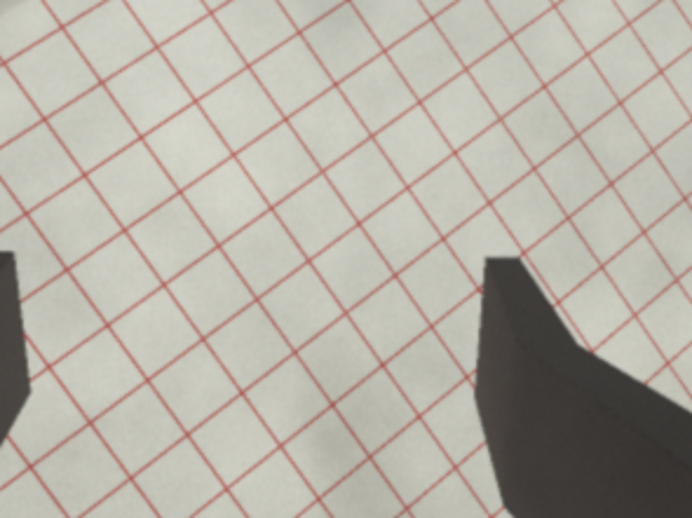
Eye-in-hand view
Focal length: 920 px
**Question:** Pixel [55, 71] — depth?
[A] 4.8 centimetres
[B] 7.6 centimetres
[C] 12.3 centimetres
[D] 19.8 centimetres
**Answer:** D

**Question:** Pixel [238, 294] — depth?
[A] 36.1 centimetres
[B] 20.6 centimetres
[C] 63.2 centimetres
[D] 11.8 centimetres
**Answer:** B

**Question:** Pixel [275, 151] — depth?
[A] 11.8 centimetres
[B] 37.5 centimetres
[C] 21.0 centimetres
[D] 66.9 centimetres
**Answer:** C

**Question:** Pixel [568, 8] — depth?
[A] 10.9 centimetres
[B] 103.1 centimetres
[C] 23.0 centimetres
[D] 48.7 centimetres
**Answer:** C

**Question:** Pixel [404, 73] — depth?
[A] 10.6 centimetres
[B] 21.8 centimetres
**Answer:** B

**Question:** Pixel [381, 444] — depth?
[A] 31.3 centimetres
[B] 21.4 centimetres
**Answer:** B

